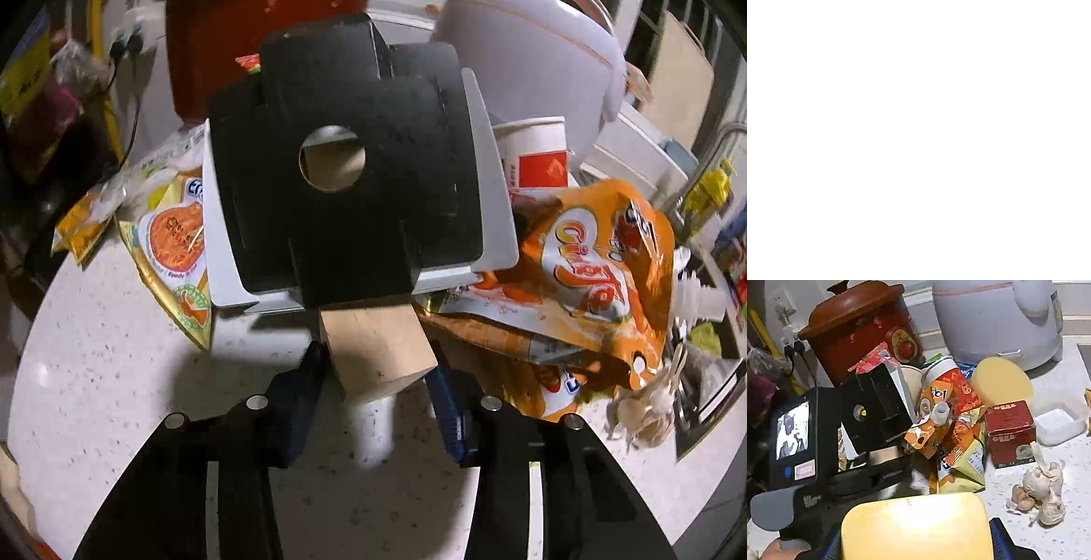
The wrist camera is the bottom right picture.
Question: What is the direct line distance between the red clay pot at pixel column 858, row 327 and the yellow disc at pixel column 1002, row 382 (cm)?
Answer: 25.8

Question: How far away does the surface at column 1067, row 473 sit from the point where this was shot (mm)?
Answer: 248

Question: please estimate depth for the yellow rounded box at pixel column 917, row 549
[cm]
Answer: 8.8

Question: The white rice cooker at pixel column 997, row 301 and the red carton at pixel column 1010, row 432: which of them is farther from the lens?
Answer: white rice cooker

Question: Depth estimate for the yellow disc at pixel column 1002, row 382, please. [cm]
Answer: 34.0

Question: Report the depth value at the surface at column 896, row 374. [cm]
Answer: 31.6

